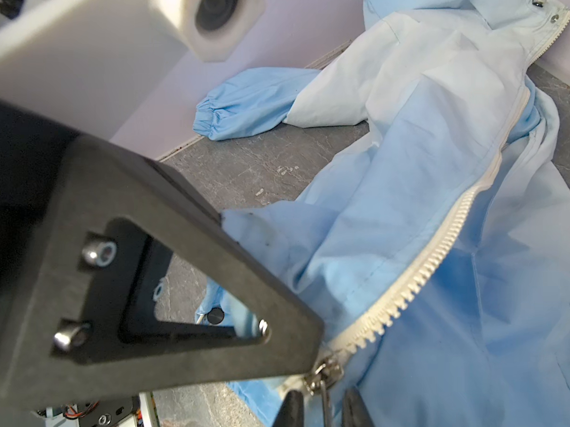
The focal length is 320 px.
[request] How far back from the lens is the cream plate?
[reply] not in view
